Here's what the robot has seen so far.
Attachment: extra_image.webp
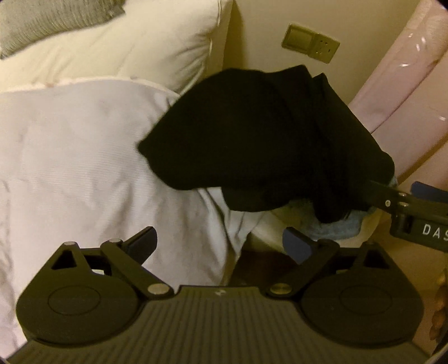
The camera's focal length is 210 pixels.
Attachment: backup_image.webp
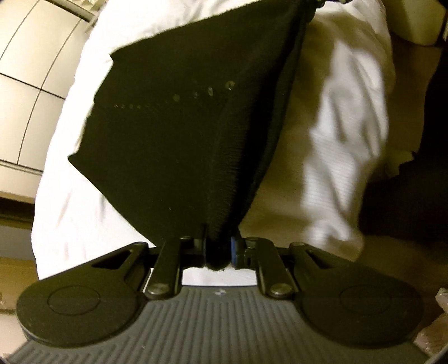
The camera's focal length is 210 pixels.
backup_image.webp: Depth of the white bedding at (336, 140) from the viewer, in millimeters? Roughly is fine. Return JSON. {"value_mm": 160}
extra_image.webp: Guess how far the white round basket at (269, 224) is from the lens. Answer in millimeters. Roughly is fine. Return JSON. {"value_mm": 375}
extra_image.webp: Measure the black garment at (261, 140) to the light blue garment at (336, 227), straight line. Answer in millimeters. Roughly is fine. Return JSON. {"value_mm": 245}
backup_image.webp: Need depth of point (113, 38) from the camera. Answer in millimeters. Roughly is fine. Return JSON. {"value_mm": 553}
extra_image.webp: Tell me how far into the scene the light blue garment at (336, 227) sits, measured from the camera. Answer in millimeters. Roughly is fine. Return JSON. {"value_mm": 371}
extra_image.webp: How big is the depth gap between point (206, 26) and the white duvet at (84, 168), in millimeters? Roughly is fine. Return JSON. {"value_mm": 57}
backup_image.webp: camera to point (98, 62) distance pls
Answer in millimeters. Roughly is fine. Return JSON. {"value_mm": 660}
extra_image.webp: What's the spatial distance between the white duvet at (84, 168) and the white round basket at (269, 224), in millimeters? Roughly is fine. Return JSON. {"value_mm": 332}
